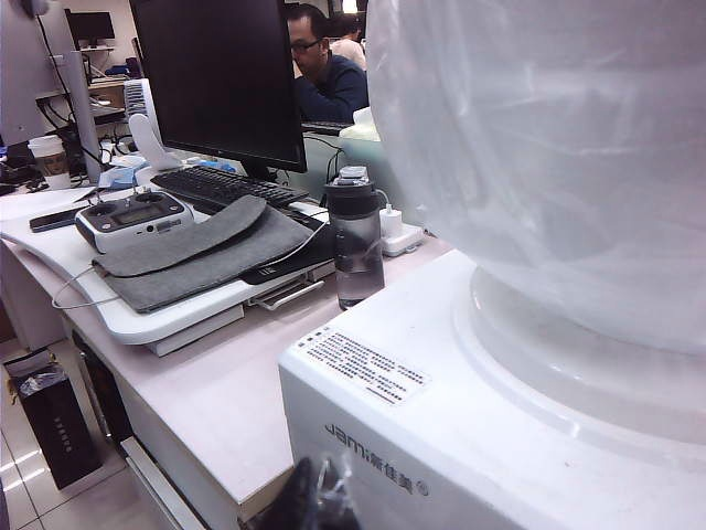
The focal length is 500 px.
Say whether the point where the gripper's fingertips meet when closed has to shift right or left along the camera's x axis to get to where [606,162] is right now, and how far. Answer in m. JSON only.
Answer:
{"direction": "right", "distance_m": 0.080}

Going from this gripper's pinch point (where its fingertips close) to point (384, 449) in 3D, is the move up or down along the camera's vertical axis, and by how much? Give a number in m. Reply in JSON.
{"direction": "down", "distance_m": 0.048}

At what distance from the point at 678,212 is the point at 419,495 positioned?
0.504 ft

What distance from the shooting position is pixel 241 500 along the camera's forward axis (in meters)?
0.448

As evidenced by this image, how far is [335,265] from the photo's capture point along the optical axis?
28.31 inches

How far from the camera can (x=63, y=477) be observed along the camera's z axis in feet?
4.741

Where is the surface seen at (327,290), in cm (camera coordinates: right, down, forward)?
(-5.1, 4.4, 79.5)

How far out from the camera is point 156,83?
116.6 cm

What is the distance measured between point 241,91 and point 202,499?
693mm

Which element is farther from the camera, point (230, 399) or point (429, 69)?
point (230, 399)

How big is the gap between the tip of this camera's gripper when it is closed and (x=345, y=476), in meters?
0.187

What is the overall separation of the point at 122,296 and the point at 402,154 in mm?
571

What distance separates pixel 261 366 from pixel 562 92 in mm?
542

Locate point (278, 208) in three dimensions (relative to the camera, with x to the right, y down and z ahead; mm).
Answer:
(-150, -103, 934)

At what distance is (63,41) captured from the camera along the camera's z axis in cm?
143.2

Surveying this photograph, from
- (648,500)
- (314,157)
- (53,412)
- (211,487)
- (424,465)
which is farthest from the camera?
(53,412)

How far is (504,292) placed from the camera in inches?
11.08

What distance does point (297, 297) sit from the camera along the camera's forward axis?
2.371 ft

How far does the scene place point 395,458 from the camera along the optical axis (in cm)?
22.6

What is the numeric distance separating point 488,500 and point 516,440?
0.031 metres

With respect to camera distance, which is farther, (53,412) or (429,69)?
(53,412)

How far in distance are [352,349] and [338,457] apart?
57mm

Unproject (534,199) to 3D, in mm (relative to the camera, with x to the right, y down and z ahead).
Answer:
(57, -21, 164)

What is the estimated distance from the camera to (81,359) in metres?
1.407

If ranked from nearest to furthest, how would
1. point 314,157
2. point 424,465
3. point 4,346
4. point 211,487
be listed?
point 424,465
point 211,487
point 314,157
point 4,346

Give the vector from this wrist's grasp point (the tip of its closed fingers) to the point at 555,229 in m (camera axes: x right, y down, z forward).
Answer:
(0.073, -0.048, 0.069)
